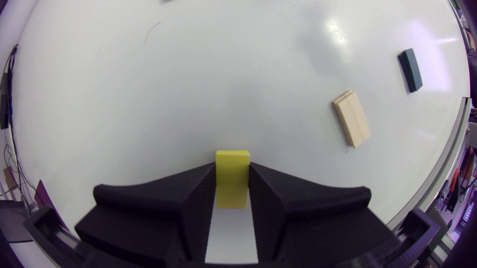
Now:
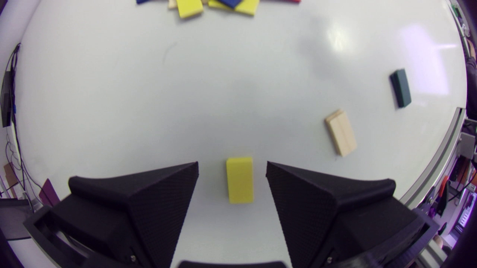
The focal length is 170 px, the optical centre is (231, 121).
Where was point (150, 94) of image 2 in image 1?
[132, 81]
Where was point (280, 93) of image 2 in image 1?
[278, 71]
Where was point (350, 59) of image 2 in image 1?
[354, 36]
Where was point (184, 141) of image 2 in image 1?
[167, 132]
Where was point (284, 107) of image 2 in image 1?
[284, 88]
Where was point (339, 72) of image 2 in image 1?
[344, 49]
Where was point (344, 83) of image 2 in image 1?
[351, 62]
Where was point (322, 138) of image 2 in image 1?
[330, 125]
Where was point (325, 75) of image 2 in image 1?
[329, 52]
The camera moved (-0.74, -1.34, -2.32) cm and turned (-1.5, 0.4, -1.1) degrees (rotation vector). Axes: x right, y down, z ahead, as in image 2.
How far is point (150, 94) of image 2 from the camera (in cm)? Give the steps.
In image 1: (132, 81)
Lens distortion: too large to triangulate
Estimated depth ≈ 14.1 cm
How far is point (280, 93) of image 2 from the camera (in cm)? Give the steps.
In image 1: (278, 71)
Lens distortion: small
Corrected for the turn = (278, 71) rotated by (1.5, -0.4, 1.1) degrees = (278, 67)
Shift in y = 67 − 93 = -26 px
Pixels from centre = 67 − 121 = -54 px
Depth = (focal length × move down − pixels from centre × move ahead) / shift = (170 × (-1.34) − (-54) × (-2.32)) / (-26) = (-227.8 − 125.28) / (-26) = -353.08 / (-26) = 13.6 cm
